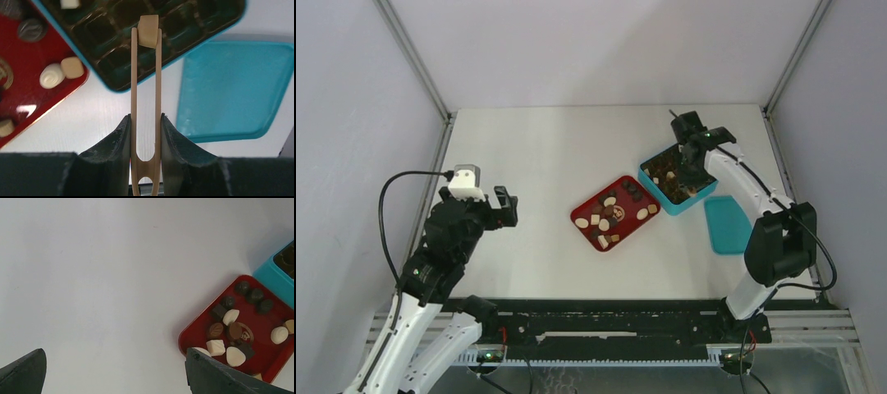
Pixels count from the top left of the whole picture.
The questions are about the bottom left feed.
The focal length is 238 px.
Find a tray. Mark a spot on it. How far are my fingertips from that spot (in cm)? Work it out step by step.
Where the fingertips would meet: at (115, 353), depth ≈ 14.9 cm
Tray: at (280, 351), depth ≈ 44.5 cm
Forward = object depth - fingertip depth = 44.5 - 14.9 = 29.6 cm
Right of the fingertips ≈ 31.0 cm
Down from the fingertips ≈ 3.3 cm
Distance = √(forward² + right² + down²) = √(29.6² + 31.0² + 3.3²) = 43.0 cm
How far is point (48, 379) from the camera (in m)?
0.38
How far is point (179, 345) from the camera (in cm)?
41.2
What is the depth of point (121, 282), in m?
0.46
